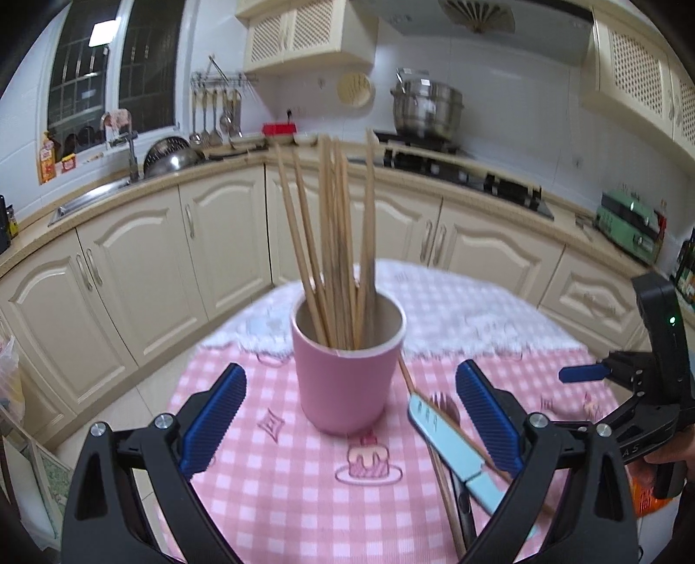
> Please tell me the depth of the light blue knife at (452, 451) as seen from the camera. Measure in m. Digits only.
0.187
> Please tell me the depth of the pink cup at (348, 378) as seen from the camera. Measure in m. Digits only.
0.161
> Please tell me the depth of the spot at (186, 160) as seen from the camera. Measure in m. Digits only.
0.866
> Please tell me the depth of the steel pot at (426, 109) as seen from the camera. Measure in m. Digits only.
0.788
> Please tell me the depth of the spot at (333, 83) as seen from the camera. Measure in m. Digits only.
1.236
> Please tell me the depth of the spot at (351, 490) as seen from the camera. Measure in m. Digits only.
0.169
